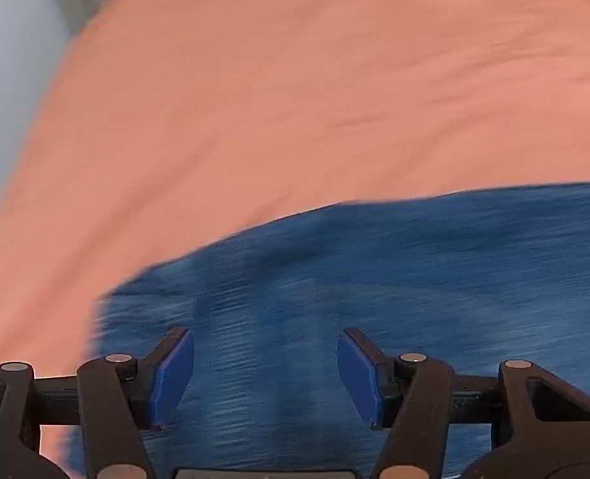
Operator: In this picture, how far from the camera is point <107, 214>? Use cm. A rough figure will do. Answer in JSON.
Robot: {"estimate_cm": 39}
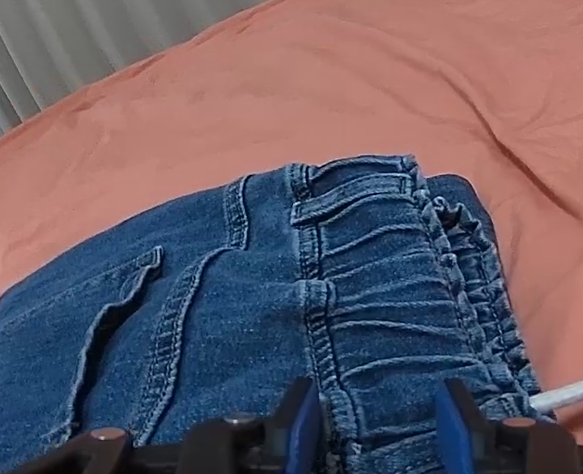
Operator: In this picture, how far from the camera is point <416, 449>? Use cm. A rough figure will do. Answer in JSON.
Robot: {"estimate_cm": 13}
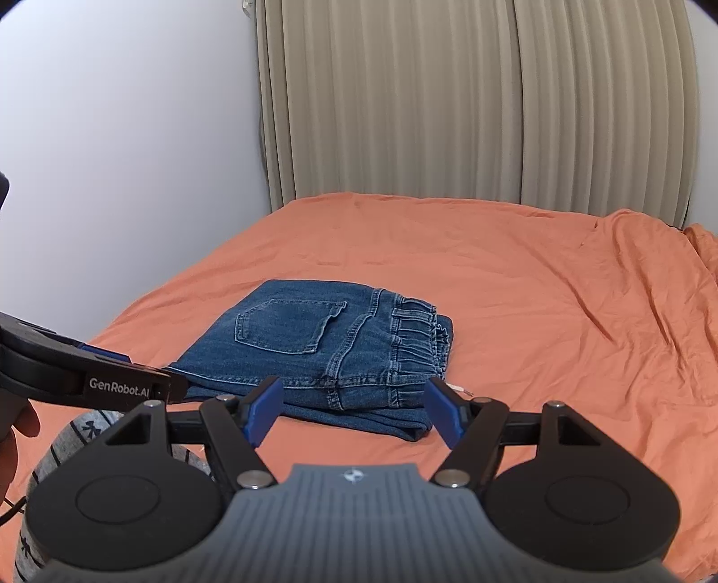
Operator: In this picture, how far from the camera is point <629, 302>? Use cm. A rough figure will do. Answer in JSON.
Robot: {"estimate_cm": 48}
